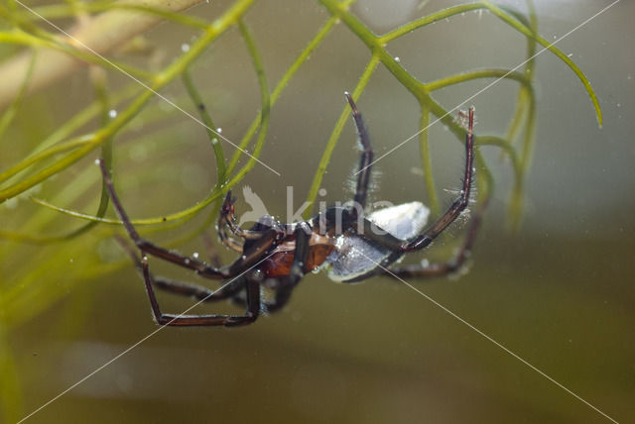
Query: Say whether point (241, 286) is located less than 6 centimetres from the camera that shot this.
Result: yes
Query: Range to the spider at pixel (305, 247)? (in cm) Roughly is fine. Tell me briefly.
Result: 4 centimetres.
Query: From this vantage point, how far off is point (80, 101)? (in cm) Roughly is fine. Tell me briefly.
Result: Somewhere near 4 centimetres.
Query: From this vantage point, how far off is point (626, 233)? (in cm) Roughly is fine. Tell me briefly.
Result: Around 4 centimetres.
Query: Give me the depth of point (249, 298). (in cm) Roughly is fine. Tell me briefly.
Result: It's 4 centimetres away.
